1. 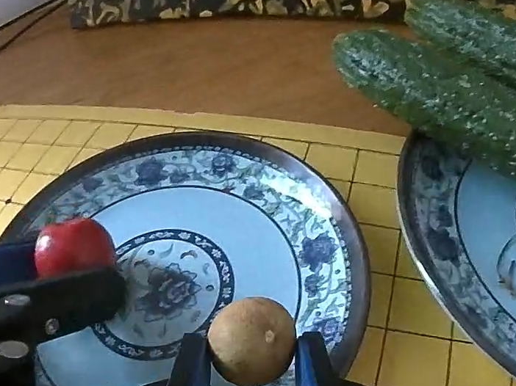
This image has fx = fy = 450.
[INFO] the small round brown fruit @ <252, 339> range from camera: 0.108m
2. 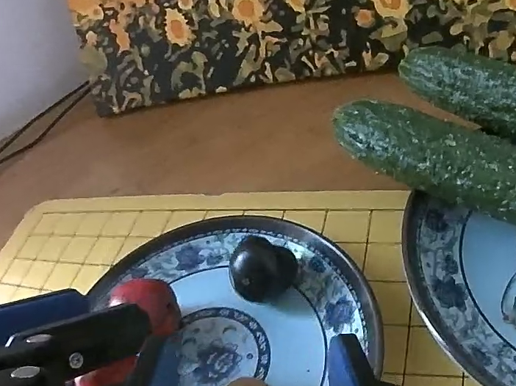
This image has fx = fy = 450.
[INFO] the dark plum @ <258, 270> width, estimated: 0.030m
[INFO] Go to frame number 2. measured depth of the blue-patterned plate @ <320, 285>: 0.195m
